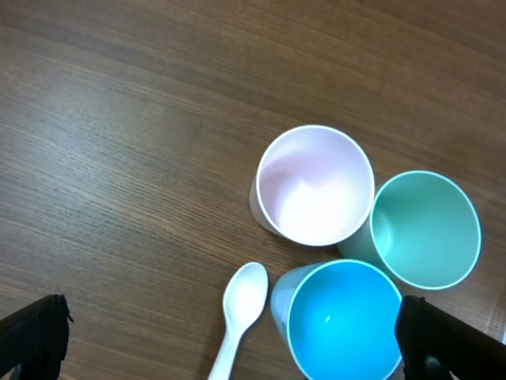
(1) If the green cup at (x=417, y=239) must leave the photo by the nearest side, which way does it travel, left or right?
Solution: right
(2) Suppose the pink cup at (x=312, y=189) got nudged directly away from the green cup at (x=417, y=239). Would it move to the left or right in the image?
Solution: left
